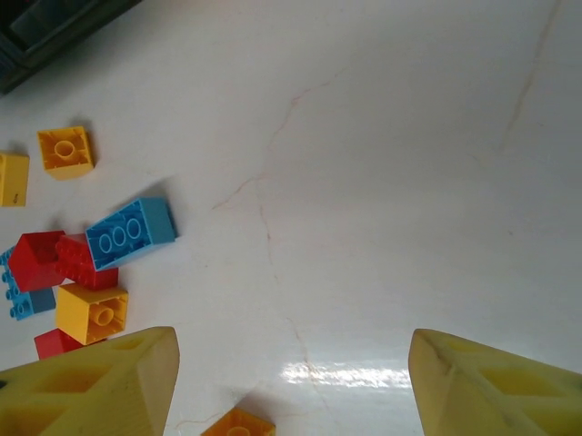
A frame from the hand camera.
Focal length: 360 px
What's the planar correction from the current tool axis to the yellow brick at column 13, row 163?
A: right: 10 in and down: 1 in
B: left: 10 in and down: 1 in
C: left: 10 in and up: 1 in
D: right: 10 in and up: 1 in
B

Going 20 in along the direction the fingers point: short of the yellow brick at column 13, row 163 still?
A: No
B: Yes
A

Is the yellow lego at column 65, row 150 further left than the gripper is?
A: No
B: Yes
B

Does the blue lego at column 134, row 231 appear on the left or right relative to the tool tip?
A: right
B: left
B

